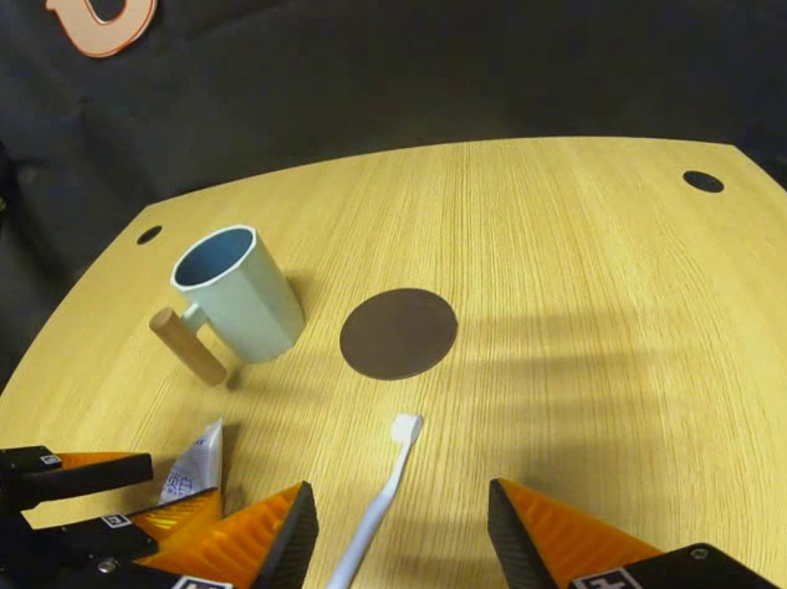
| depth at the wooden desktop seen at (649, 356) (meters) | 0.241 |
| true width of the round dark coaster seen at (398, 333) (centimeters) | 9.5 |
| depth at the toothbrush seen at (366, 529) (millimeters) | 206 |
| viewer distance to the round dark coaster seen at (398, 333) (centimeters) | 31.0 |
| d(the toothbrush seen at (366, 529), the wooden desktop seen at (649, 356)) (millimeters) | 232 |
